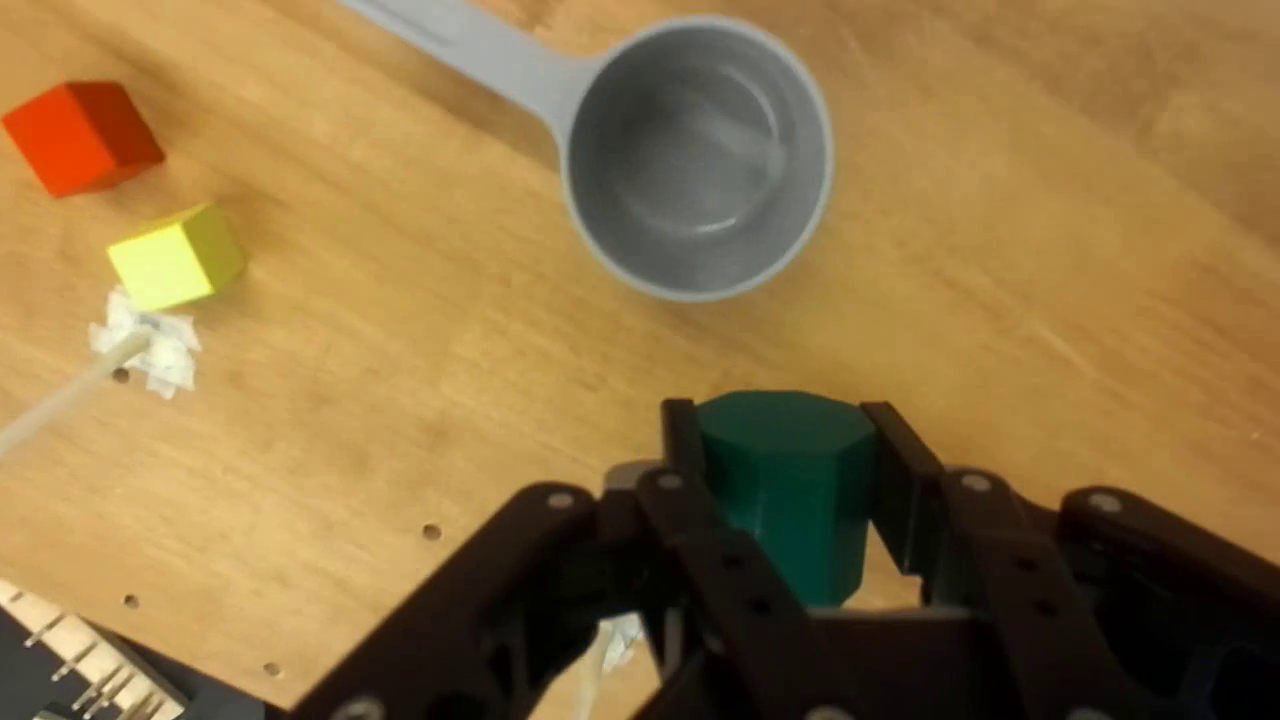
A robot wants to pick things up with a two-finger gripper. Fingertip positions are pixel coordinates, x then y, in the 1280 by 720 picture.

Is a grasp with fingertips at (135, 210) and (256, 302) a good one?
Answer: Yes

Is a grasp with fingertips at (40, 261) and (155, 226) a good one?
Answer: No

